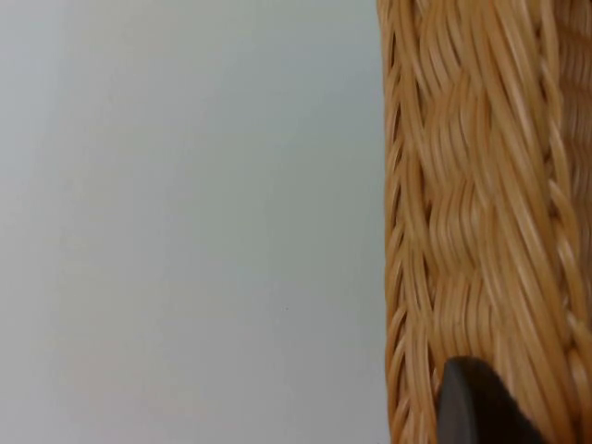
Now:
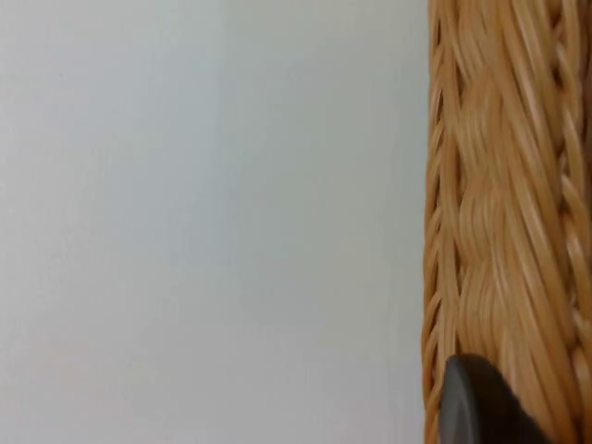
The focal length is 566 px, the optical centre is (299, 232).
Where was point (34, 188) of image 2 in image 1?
out of view
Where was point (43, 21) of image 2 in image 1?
out of view
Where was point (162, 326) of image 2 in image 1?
out of view
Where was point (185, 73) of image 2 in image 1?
out of view
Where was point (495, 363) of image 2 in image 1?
on the gripper
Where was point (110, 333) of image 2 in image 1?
out of view
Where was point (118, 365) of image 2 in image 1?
out of view
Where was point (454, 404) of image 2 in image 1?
on the gripper
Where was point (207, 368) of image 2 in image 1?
out of view
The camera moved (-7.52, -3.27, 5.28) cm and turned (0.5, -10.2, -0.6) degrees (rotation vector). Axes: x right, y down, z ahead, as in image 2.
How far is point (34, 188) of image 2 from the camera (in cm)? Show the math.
In image 1: out of view, so can't triangulate
Depth by eye ≈ 17.4 cm
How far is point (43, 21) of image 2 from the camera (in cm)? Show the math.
In image 1: out of view, so can't triangulate
Depth by eye ≈ 18.2 cm
